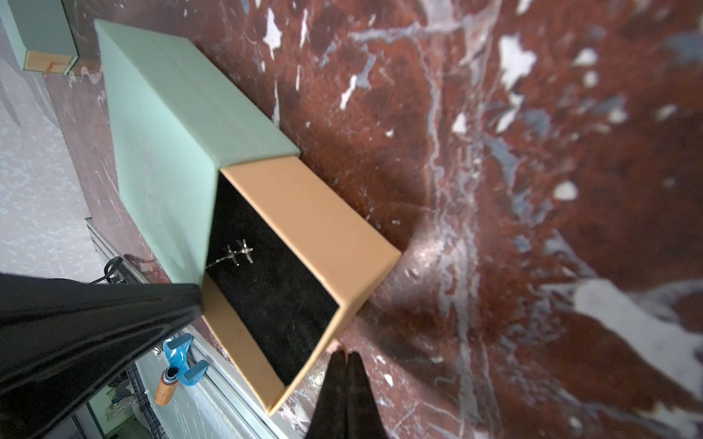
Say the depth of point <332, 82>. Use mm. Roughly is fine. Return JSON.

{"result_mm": 84}

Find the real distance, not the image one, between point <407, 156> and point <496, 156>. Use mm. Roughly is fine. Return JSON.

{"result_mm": 23}

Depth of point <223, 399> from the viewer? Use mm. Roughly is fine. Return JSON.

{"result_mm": 260}

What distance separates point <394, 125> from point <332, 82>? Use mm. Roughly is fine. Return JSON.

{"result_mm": 27}

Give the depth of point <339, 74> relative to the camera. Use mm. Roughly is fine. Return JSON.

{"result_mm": 81}

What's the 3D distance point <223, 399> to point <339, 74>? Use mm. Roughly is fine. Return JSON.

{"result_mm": 311}

